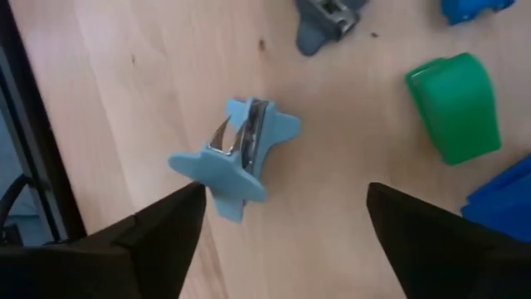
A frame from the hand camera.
**To aim the TCP right at the green stapler @ (455, 106), is that up or down in the image? Answer in a sentence.**
For the jaws to point directly at the green stapler @ (455, 106), the camera frame direction is up.

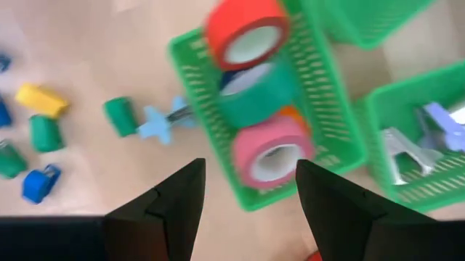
**To aim the TCP right at the small green basket @ (194, 82), is that up or down in the image? Answer in a sentence.**
For the jaws to point directly at the small green basket @ (194, 82), the camera frame direction is up.

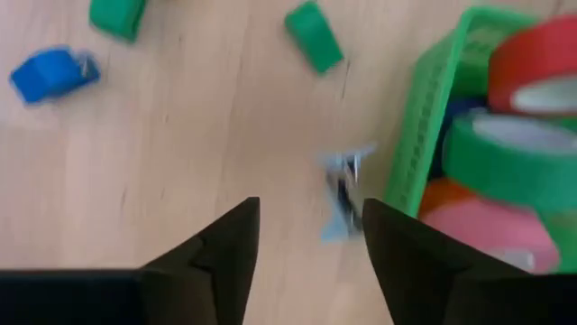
**To aim the TCP right at the tape rolls @ (491, 162), is that up or down in the image? Answer in a sentence.**
For the jaws to point directly at the tape rolls @ (491, 162), the camera frame direction is up.

